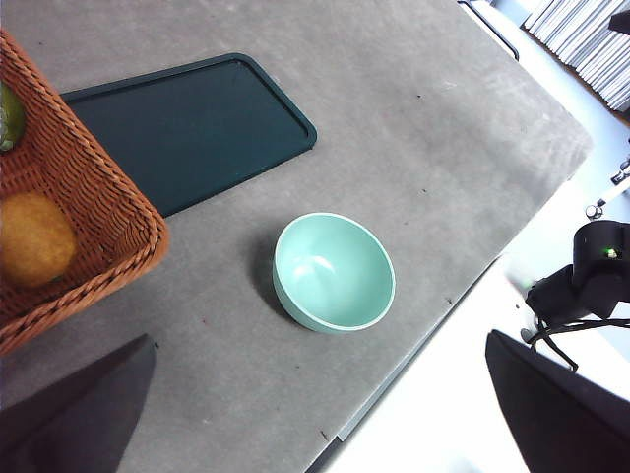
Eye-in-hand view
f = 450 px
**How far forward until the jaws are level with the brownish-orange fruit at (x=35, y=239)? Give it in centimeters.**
18.9cm

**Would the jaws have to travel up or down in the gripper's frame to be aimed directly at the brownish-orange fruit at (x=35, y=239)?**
down

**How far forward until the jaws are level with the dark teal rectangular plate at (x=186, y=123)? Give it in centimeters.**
39.8cm

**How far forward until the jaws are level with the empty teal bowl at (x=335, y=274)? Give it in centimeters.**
31.5cm

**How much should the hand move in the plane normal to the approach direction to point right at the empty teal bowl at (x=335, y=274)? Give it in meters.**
right: 0.012m, down: 0.128m

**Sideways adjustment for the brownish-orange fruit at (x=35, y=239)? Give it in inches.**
left: 7.9in

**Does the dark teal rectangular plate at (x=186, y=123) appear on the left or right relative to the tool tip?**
left

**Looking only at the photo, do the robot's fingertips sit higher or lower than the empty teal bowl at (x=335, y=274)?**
lower

